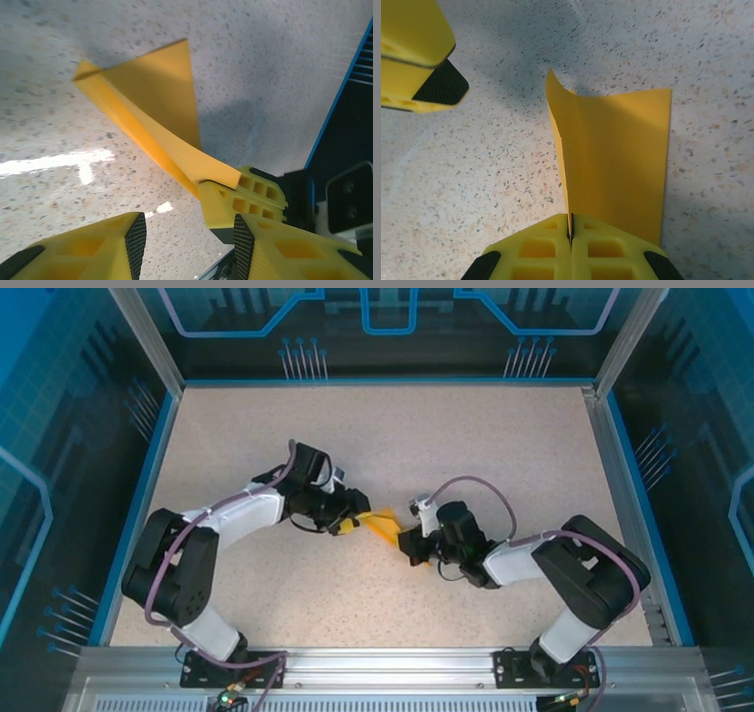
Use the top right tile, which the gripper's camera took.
the paper at (620, 157) z distance from camera: 5 inches
offset from gripper axis to the paper at (620, 157): right by 1 inch and up by 0 inches
